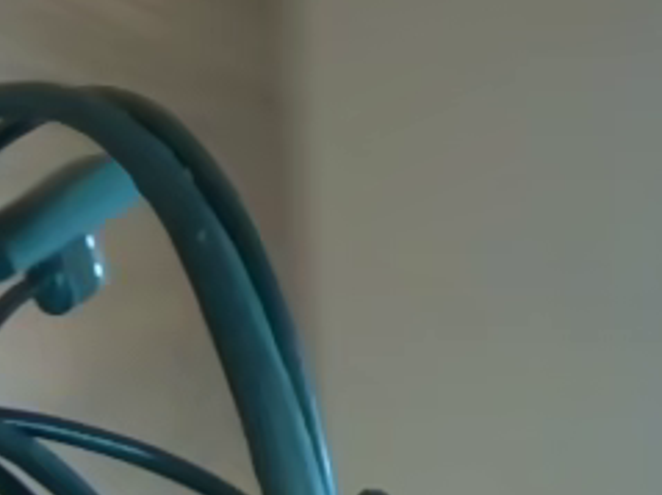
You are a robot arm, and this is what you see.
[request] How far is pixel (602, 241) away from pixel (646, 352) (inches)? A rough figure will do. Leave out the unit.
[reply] 4
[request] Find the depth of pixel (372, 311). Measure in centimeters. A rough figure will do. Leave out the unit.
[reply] 85
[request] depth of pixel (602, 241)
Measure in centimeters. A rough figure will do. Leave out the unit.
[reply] 79
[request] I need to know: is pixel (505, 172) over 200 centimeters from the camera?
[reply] no
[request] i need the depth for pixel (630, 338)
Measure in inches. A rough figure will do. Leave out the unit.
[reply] 31
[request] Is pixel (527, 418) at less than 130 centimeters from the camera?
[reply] yes
